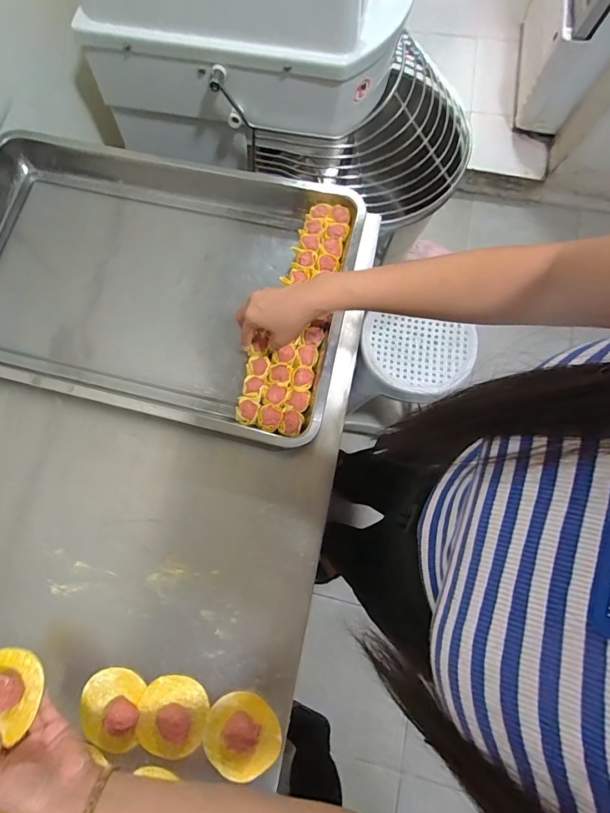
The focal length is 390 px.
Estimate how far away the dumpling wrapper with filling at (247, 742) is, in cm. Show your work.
Endpoints: (242, 690), (242, 784)
Actual size ≈ 10.5 cm
Size in the image = 784 - 690 = 94 px
Distance from the camera = focal length * actual size / size in the image = 390 * 10.5 / 94 = 43.6 cm
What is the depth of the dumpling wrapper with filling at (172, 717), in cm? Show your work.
Endpoints: (172, 674), (172, 761)
Actual size ≈ 9.9 cm
Size in the image = 761 - 674 = 87 px
Distance from the camera = focal length * actual size / size in the image = 390 * 9.9 / 87 = 44.4 cm
